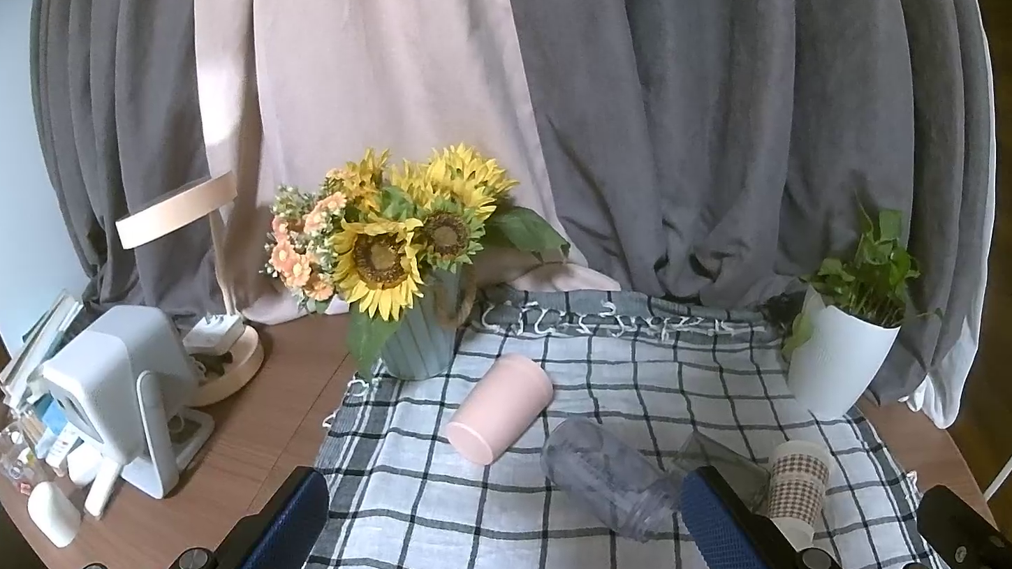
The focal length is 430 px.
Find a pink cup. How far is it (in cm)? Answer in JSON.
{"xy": [501, 408], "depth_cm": 41.2}
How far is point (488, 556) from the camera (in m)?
0.337
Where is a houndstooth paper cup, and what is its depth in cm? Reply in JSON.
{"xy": [797, 479], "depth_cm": 31.0}
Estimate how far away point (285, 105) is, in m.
0.447
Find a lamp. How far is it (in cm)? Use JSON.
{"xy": [177, 210], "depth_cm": 36.2}
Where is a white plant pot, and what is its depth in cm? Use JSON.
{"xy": [838, 349], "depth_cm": 38.8}
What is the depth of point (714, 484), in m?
0.093
